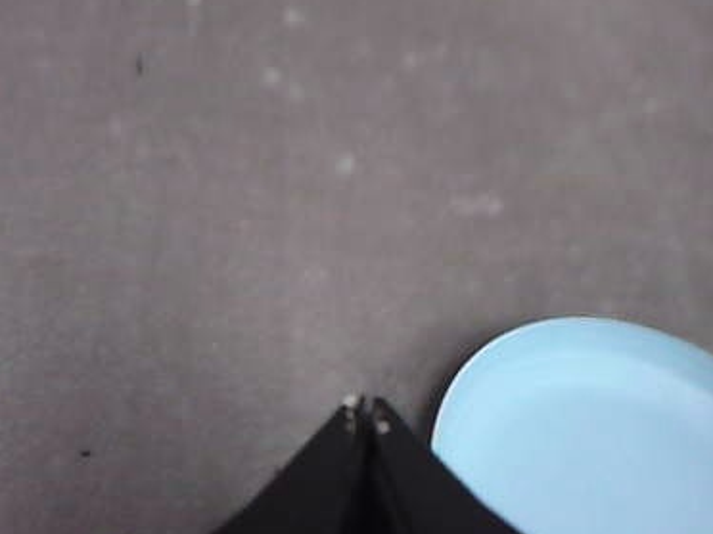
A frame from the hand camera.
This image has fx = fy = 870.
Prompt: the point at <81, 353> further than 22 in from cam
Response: Nope.

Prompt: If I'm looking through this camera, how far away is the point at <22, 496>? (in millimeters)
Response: 317

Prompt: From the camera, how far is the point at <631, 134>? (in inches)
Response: 23.3

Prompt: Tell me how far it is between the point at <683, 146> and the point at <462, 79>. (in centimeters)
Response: 16.1

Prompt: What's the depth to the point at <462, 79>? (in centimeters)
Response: 58.1

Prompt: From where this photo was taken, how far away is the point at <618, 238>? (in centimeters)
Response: 51.2

